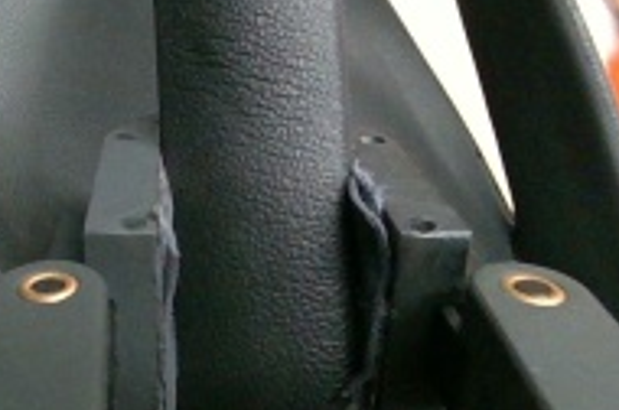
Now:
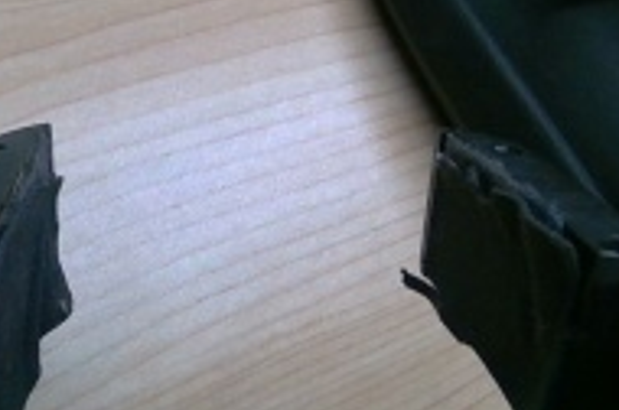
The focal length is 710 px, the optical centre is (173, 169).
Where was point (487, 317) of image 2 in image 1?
on the gripper
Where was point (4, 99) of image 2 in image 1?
out of view
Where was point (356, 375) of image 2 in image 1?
out of view
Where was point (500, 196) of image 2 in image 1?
on the gripper
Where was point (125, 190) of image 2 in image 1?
out of view
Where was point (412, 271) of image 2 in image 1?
out of view
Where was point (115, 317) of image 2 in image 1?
out of view
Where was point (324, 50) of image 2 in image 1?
out of view
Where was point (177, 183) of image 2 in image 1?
out of view
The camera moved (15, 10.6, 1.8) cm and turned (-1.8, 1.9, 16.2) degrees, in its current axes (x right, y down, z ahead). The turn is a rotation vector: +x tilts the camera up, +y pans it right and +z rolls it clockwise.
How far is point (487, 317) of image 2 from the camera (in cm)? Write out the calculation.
Same point in image 1: it moves with the camera, so can't triangulate
Estimated depth ≈ 8.9 cm
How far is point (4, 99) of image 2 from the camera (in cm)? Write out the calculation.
Same point in image 1: out of view, so can't triangulate
Estimated depth ≈ 15.1 cm
